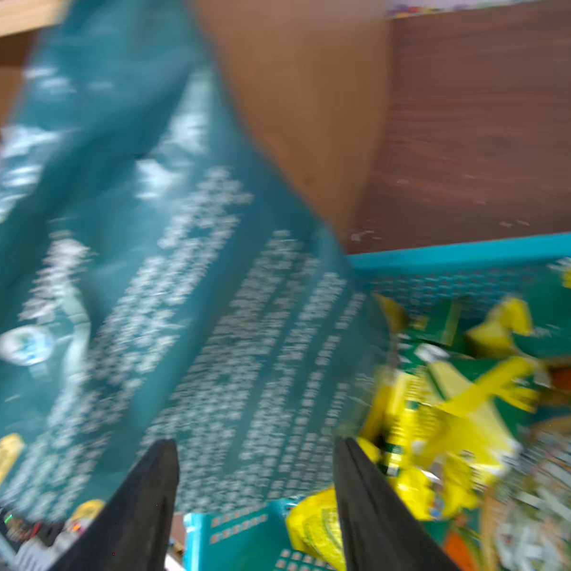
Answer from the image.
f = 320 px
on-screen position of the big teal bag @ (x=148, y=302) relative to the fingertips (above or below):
above
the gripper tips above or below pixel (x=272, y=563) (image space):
above
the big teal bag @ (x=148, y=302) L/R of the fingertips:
left
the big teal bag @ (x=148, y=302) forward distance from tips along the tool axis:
5.8 cm
